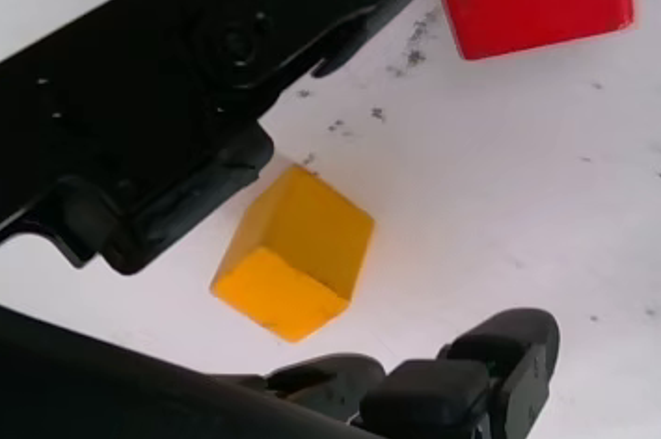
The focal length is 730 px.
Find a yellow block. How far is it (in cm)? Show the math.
Pixel: (289, 268)
Endpoints: (256, 319), (339, 194)
Apparent size = √((339 - 256)² + (319 - 194)²) = 150 px
True size ≈ 6.6 cm
Depth = focal length · true size / apparent size = 730 · 6.6 / 150 = 32.1 cm
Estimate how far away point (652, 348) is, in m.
0.344
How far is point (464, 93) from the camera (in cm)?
27.0
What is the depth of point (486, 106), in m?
0.272
